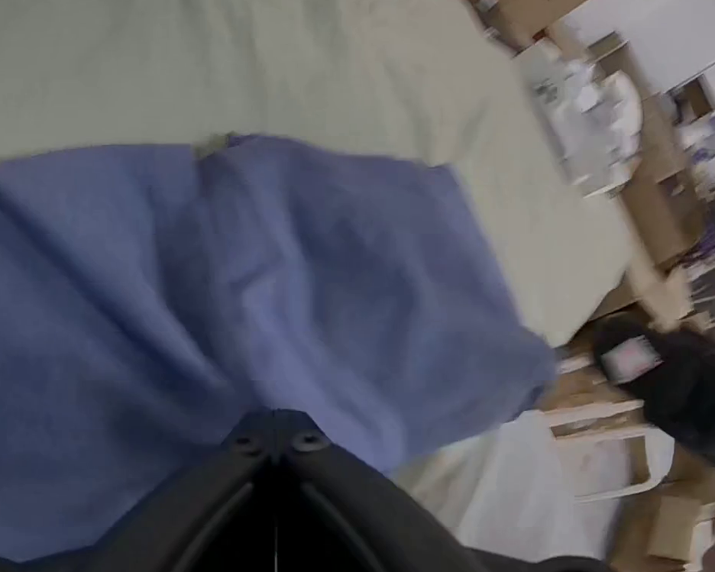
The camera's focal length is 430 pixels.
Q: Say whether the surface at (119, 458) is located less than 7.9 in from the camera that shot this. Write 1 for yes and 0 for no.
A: 1
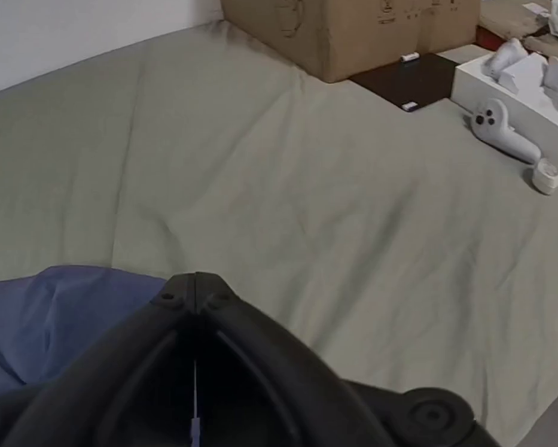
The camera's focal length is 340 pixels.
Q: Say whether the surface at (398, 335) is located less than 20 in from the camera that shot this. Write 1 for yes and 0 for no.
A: 1
